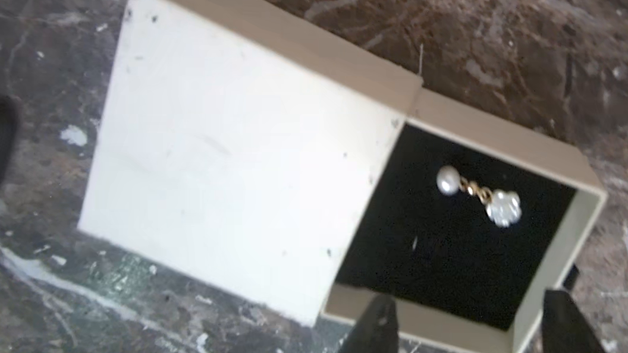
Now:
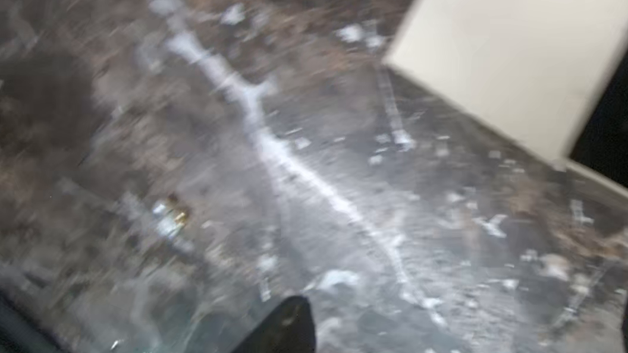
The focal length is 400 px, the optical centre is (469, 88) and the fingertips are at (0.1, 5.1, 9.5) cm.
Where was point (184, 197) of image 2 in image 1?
out of view
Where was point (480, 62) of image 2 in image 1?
[197, 226]
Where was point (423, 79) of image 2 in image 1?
[131, 247]
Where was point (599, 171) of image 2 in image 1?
[379, 295]
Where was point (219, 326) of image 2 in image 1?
out of view
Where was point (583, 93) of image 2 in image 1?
[336, 251]
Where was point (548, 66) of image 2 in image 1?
[288, 228]
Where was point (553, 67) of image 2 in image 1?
[295, 228]
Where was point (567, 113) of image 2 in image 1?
[318, 272]
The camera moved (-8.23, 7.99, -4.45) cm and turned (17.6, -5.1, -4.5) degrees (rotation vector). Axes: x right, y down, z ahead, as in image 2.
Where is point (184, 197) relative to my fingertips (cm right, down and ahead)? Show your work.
Same point in image 1: out of view, so can't triangulate
Depth by eye: about 20.8 cm
Right of the camera: about -14.9 cm
Down from the camera: about 5.3 cm
Offset = (right, down, depth) - fingertips = (-14.9, 5.3, 20.8) - (0.1, 5.1, 9.5) = (-15.0, 0.2, 11.3) cm
If I closed now, would that point be between the fingertips? no
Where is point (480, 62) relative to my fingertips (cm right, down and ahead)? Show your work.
Same point in image 1: (197, 226)
Lens distortion: small
Corrected for the turn = (197, 226) rotated by (-17.6, 5.1, 4.5) degrees = (193, 346)
Parallax in x = 193 - 480 = -287 px
Pixels from centre = 193 - 469 = -276 px
Depth = (focal length * move right - pixels from centre * move ahead) / parallax = (400 * (-8.23) - (-276) * (-4.45)) / (-287) = (-3292 - 1228.2) / (-287) = -4520.2 / (-287) = 15.7 cm
Right of the camera = (x - centre x) * depth / focal length = (480 - 469) * 15.7 / 400 = 0.4 cm
Down from the camera = (y - centre y) * depth / focal length = (62 - 88) * 15.7 / 400 = -1.0 cm
Offset = (right, down, depth) - fingertips = (0.4, -1.0, 15.7) - (0.1, 5.1, 9.5) = (0.3, -6.1, 6.2) cm
If I closed now, would that point be between the fingertips? no
